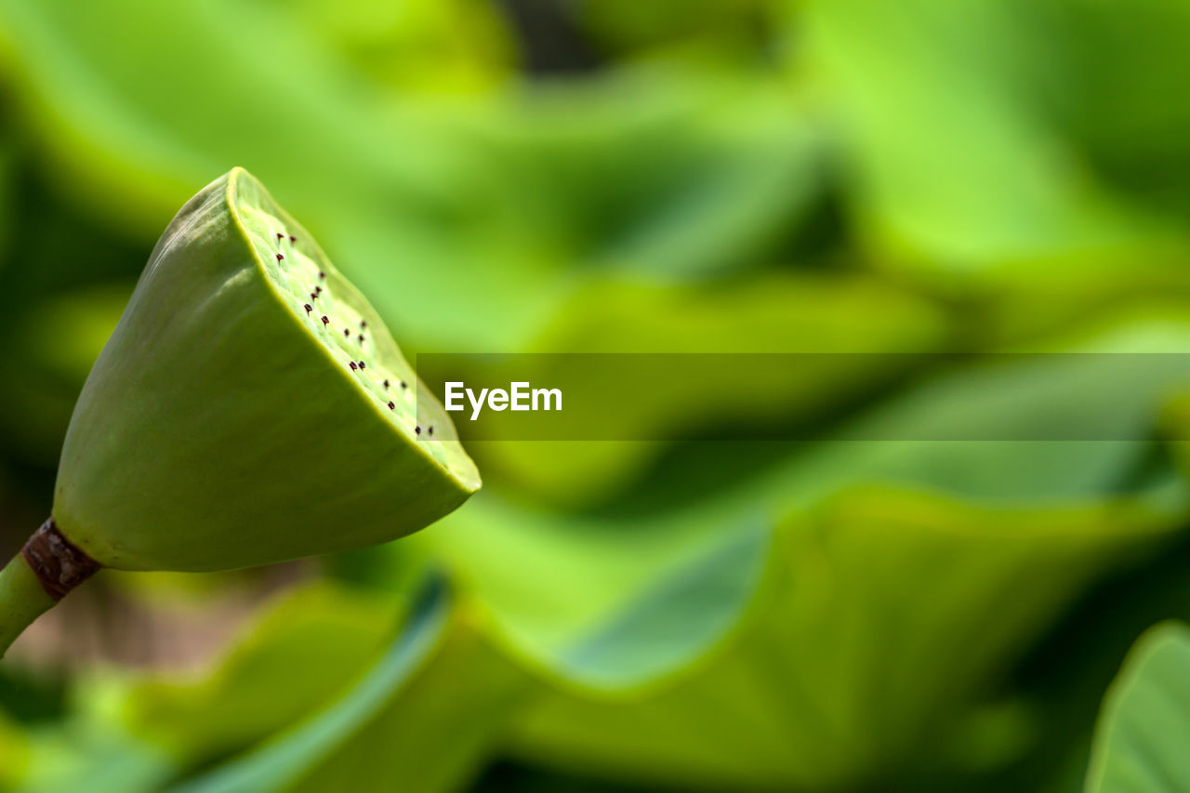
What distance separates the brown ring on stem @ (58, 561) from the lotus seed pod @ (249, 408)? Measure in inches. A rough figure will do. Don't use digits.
Two inches
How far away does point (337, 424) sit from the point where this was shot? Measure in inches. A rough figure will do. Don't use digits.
Sixteen inches
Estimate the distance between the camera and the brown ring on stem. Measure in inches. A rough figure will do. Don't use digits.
Seventeen inches
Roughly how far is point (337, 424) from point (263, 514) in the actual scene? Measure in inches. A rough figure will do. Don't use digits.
One inch
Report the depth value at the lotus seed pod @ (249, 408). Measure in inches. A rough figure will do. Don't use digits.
Sixteen inches
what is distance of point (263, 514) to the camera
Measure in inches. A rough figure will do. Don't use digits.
Sixteen inches
